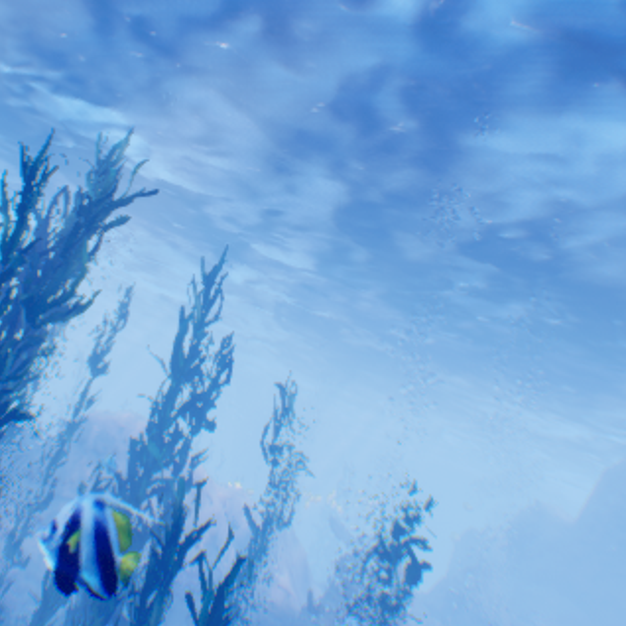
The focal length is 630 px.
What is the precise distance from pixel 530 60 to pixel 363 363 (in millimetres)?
30576

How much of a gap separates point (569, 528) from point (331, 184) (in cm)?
2572

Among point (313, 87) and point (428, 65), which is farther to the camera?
point (313, 87)

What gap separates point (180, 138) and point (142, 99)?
1.87 metres

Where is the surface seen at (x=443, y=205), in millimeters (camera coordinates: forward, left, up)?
(16066, -3207, 2788)

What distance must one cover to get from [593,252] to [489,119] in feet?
19.4

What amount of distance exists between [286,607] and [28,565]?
8.43 metres

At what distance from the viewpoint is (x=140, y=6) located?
1116 cm

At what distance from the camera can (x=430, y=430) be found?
59.7 meters

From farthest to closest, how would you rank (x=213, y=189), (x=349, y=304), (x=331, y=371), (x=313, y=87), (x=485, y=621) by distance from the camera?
1. (x=331, y=371)
2. (x=485, y=621)
3. (x=349, y=304)
4. (x=213, y=189)
5. (x=313, y=87)

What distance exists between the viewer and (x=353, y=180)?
52.7ft

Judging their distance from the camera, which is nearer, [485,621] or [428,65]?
[428,65]

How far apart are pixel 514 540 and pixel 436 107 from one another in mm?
29576

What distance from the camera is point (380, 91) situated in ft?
39.2

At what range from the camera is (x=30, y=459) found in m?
22.9

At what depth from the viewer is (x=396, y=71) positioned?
1121cm

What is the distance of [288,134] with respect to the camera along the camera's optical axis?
14656 mm

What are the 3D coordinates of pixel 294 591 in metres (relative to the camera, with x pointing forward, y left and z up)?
(23.80, 0.85, -9.12)

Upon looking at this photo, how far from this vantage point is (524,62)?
1013cm

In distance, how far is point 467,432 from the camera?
174 feet

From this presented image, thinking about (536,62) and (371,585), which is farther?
(371,585)

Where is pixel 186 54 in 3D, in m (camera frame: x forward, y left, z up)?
(12.39, 2.67, 5.49)

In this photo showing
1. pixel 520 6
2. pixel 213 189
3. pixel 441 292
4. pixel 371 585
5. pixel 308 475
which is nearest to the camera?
pixel 520 6
